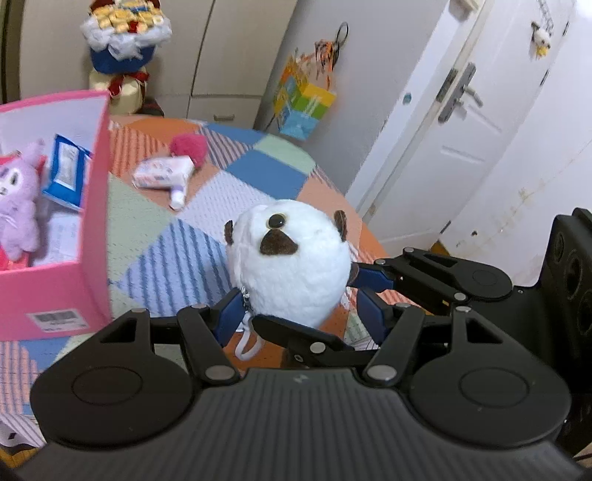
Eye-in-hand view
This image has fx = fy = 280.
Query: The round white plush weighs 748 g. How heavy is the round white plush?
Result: 748 g
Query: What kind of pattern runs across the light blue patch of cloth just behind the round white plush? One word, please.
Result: Stripes
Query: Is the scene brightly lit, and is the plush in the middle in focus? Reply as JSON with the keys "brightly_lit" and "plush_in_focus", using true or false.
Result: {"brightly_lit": true, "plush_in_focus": true}
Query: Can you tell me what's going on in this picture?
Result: A black gripper is holding a round white plush with a brown nose above a colourful patchwork-patterned surface, with a pink box of items to the left and a white door in the background.
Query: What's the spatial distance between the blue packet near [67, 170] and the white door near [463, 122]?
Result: 108 centimetres.
